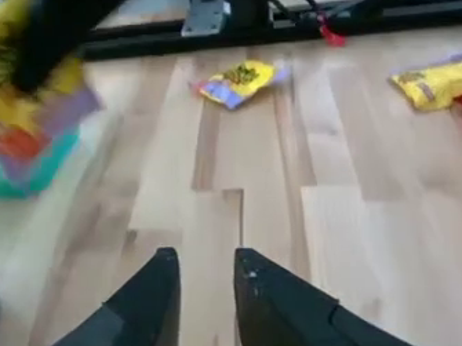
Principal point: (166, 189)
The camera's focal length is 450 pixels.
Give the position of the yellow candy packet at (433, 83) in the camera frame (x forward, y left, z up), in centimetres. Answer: (40.9, -24.6, 9.7)
